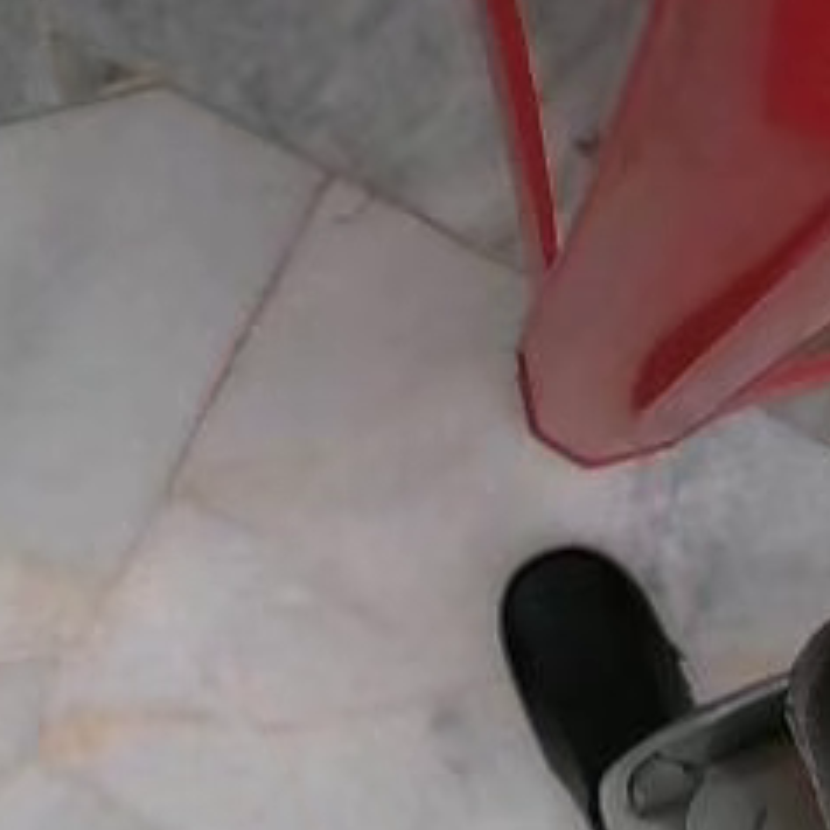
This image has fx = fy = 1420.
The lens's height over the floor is 0.653 meters.
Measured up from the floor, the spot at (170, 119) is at 0.000 meters.
